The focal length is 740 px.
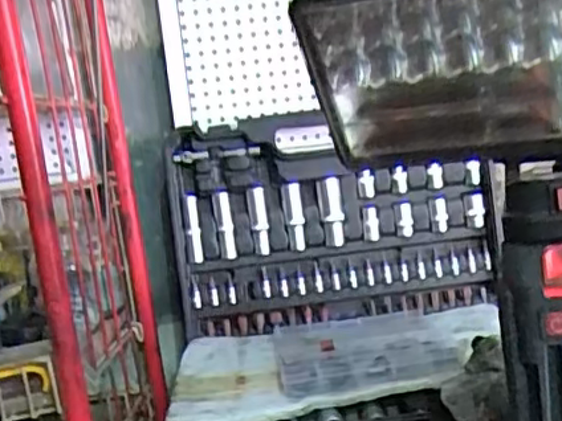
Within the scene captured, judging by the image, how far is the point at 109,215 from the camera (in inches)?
33.42

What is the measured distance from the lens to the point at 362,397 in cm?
66.7

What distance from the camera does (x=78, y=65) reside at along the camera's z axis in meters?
0.842

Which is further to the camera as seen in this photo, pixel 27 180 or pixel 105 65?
pixel 105 65

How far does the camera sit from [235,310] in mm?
883

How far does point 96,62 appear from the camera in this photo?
0.849 m

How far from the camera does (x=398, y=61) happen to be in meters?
0.331

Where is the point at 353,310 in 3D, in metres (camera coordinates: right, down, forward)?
(0.087, 0.120, 0.883)

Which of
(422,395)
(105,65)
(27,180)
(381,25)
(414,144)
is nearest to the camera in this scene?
(381,25)

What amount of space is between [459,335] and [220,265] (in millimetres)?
290

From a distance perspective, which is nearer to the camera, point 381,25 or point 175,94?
point 381,25

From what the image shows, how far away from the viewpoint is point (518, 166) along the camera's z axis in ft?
1.212

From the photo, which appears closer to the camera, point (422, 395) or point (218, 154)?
point (422, 395)

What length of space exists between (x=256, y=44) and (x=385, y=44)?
1.856ft

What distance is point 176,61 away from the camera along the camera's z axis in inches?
34.38

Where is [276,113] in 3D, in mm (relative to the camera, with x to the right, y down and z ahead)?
(-5, -116, 888)

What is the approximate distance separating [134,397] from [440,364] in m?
0.422

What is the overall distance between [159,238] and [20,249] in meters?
0.175

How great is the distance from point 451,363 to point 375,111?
15.31 inches

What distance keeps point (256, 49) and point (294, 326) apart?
0.330 meters

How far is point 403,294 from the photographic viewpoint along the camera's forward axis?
0.892 metres

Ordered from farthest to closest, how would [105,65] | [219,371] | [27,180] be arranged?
[105,65], [219,371], [27,180]

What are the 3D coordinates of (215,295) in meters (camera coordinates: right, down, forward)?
(-0.078, 0.102, 0.883)
